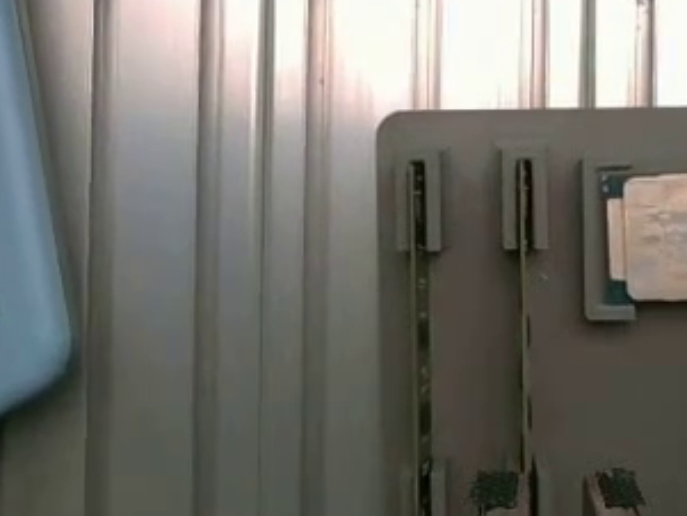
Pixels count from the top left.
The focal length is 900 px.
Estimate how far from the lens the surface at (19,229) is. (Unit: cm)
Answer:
~31.8 cm.
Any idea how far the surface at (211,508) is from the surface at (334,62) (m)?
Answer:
~0.170 m.
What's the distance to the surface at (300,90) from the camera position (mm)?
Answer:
~336 mm.
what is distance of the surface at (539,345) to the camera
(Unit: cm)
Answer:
~31.9 cm.
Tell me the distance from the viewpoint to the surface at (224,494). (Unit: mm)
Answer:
~347 mm.
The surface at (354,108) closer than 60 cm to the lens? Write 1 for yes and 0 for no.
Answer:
1
